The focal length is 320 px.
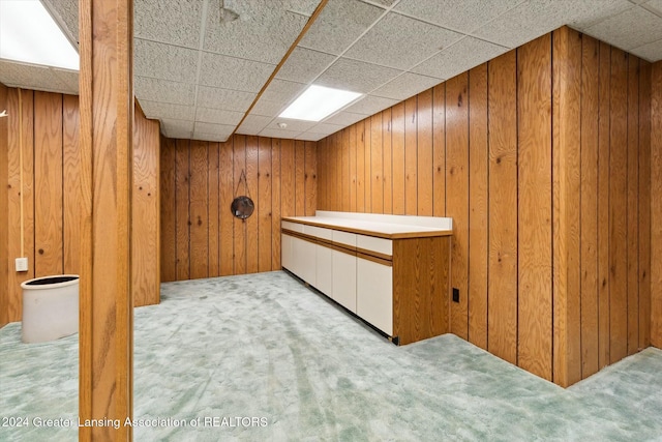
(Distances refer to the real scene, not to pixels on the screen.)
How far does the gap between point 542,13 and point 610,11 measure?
0.38m

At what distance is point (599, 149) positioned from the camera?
2.11 meters

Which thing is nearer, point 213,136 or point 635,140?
point 635,140

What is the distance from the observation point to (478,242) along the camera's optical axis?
8.18 ft

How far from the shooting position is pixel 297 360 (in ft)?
7.45

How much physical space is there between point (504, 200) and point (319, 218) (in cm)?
299

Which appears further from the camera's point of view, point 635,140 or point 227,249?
point 227,249

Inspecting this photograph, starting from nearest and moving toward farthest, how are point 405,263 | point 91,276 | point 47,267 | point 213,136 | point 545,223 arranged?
point 91,276 → point 545,223 → point 405,263 → point 47,267 → point 213,136

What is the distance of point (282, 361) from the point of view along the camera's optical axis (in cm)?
225

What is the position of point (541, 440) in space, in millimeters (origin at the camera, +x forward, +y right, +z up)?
(1495, 992, -1033)

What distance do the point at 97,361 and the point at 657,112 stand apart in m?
3.65

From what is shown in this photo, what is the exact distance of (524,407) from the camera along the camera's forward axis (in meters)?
1.74

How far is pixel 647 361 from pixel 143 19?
12.7ft

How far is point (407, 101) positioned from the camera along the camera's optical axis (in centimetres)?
322

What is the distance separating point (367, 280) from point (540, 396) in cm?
142

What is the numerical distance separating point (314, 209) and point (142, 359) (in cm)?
364

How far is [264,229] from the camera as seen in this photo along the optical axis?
17.0ft

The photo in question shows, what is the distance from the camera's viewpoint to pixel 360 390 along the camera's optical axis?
6.22ft

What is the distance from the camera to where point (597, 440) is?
58.9 inches

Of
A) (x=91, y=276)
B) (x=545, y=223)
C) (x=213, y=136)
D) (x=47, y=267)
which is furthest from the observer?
(x=213, y=136)

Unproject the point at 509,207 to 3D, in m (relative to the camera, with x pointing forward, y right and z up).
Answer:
(2.25, 1.26, 0.10)

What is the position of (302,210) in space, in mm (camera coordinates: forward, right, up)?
(5445, -488, 178)

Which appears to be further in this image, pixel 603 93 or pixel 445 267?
pixel 445 267
